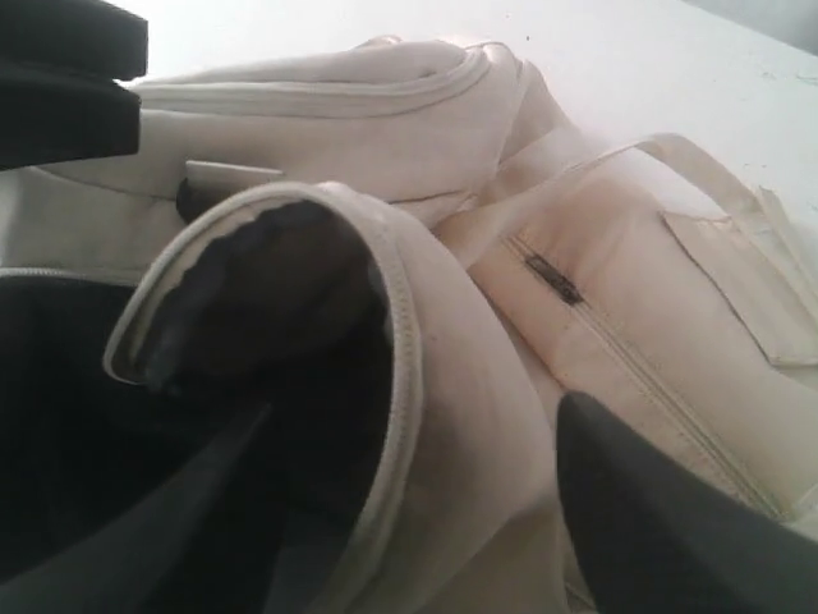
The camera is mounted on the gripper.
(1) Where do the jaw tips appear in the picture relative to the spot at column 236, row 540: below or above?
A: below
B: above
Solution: B
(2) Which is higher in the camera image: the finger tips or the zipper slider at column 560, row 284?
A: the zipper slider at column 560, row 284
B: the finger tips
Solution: A
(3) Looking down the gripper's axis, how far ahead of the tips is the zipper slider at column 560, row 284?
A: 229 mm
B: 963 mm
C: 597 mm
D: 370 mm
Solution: A
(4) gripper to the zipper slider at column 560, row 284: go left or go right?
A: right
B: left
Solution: A
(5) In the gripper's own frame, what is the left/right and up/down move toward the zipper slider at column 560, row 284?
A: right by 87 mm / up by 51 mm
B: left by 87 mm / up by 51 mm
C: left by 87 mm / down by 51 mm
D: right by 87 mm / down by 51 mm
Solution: D
